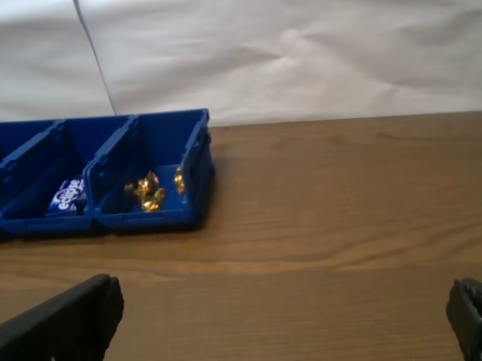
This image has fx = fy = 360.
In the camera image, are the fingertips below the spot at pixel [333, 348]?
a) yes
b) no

b) no

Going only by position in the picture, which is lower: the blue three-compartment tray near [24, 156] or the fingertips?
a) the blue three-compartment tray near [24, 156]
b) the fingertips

b) the fingertips

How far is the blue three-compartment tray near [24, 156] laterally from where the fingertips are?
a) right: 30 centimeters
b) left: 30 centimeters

b) left: 30 centimeters

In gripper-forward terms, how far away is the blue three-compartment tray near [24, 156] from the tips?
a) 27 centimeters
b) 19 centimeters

a) 27 centimeters

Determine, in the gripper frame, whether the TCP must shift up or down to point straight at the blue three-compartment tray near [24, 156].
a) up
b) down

b) down

